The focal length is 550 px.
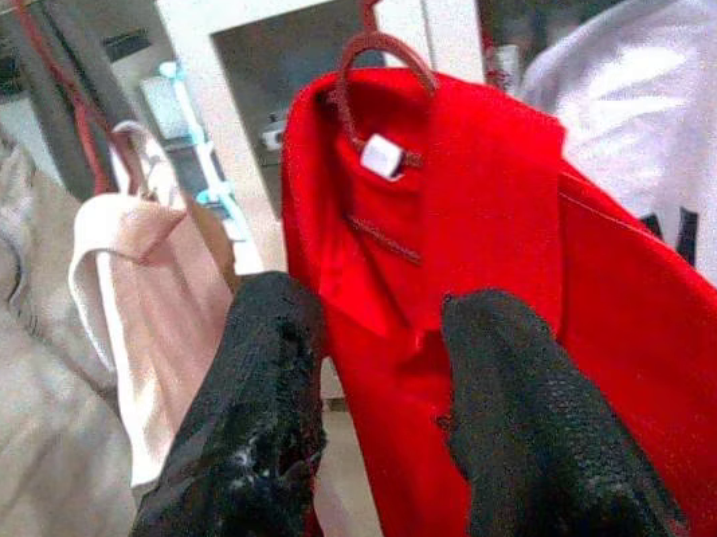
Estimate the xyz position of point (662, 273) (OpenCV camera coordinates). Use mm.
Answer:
(99, 1, 179)

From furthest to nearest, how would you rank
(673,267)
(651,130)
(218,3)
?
(218,3), (651,130), (673,267)

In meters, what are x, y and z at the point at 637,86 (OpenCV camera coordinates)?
(0.132, -0.087, 0.258)

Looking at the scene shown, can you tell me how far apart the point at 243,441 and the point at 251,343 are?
0.049ft

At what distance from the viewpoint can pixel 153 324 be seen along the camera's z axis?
0.258m

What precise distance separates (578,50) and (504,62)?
1.758 ft

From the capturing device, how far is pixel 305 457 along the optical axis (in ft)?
0.227

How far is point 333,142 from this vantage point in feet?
0.977

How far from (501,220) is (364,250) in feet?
0.399

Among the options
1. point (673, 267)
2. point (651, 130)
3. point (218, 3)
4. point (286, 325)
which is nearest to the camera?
point (286, 325)

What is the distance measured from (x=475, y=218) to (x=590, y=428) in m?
0.160

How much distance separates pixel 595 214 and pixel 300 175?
0.164m

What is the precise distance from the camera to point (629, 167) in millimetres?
276

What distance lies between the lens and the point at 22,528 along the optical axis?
0.343 metres

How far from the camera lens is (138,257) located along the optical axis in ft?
0.854

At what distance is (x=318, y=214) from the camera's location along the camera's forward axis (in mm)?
317

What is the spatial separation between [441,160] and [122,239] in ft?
0.495

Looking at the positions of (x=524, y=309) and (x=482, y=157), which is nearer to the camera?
(x=524, y=309)

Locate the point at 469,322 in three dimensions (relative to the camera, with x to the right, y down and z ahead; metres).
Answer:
(0.018, 0.009, 0.089)

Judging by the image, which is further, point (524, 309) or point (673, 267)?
point (673, 267)

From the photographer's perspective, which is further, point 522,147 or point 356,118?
point 356,118

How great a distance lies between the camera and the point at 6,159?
37.2cm

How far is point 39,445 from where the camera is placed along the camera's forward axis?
0.373 m
